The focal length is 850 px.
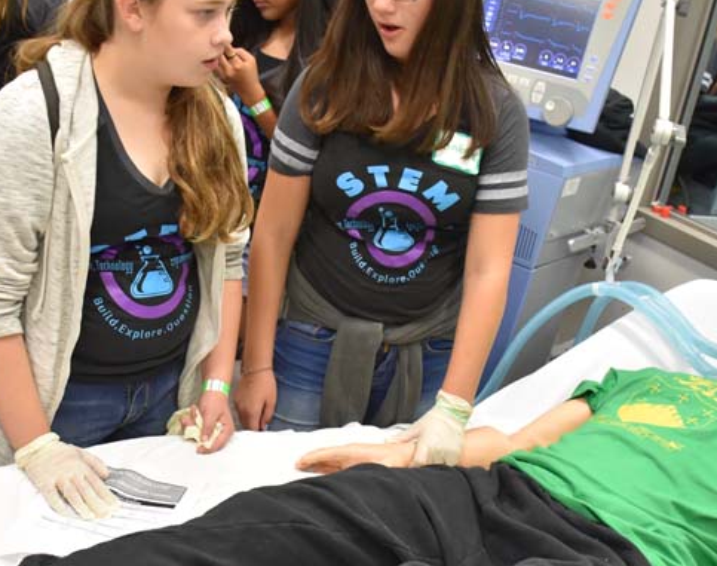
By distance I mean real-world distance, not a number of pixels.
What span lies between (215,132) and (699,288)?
127 cm

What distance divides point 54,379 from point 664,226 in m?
1.93

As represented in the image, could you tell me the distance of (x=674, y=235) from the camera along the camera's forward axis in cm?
258

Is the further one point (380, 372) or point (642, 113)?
point (642, 113)

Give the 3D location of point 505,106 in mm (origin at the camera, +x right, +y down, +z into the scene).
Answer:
(271, -324, 1585)

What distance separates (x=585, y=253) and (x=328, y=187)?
1128mm

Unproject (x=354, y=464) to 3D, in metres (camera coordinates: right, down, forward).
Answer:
(-0.01, 0.34, 1.55)

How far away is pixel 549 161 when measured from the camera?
2.18 m

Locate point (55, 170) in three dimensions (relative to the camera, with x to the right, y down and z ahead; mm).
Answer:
(-433, -160, 1225)

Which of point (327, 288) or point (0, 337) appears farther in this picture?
point (327, 288)

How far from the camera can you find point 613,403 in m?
1.70

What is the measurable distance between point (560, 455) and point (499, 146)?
0.58 m

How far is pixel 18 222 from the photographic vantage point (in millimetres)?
1219

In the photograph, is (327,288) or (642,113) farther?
(642,113)

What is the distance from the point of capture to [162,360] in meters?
1.48

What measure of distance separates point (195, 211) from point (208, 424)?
0.42 m

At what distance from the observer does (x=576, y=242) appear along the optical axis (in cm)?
233

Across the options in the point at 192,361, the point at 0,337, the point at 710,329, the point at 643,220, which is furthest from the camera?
the point at 643,220

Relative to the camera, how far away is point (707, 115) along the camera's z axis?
9.40ft

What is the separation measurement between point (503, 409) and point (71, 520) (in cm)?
98

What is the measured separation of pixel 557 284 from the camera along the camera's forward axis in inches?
95.3

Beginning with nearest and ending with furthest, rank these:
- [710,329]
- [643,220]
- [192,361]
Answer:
[192,361], [710,329], [643,220]

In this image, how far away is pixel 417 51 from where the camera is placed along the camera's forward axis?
5.01 ft
